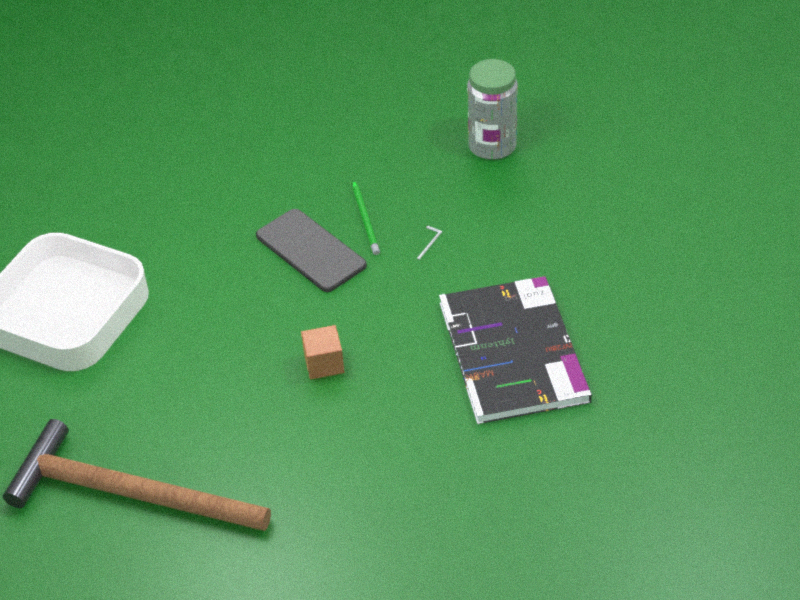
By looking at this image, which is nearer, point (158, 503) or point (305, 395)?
point (158, 503)

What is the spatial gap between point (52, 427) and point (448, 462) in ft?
1.50

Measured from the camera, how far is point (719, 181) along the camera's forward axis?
200.4cm

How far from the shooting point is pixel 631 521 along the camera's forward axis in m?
1.63

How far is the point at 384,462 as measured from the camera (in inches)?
67.02

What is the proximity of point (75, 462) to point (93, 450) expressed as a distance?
4.4 cm

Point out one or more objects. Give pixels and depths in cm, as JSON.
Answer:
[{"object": "tray", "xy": [68, 300], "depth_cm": 189.9}, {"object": "book", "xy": [514, 350], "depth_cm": 179.1}]

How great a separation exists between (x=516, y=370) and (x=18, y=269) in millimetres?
650

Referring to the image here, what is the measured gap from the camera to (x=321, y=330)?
179.1cm

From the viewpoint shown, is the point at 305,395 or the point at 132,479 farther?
the point at 305,395

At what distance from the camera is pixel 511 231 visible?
1.96 metres

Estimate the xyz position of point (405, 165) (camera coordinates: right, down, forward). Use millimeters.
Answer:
(8, -184, 2054)

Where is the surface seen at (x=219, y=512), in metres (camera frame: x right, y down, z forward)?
(-0.197, 0.232, 1.639)

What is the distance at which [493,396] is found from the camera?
5.720 ft

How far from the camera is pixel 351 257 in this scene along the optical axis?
6.308 ft

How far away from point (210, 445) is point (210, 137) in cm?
55.4

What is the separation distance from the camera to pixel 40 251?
193.8 cm

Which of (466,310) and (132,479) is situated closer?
(132,479)
